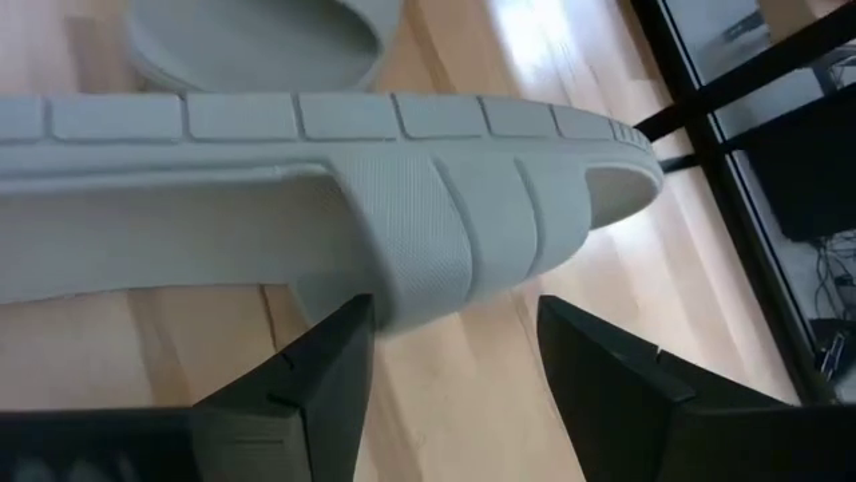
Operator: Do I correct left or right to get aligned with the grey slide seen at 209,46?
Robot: Left
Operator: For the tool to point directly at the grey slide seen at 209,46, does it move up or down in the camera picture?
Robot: Up
